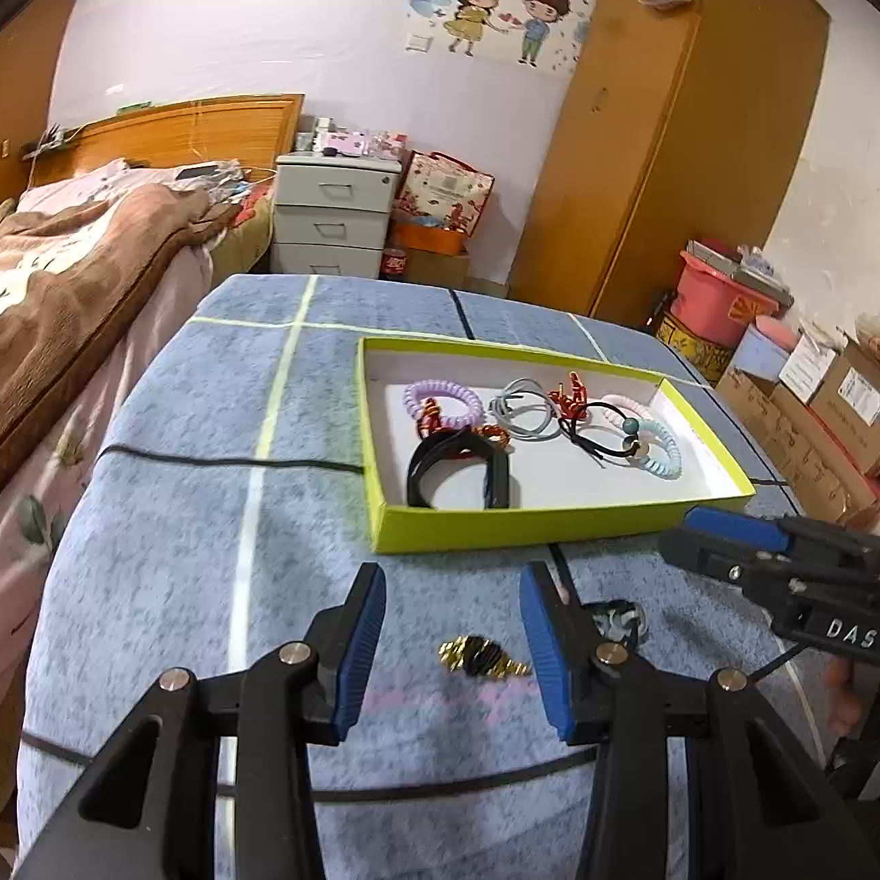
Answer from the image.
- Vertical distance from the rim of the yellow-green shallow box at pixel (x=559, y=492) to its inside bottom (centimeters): 3.0 cm
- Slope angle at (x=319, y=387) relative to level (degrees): 0 degrees
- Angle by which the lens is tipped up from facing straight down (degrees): 51 degrees
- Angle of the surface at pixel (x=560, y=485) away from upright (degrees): 88 degrees
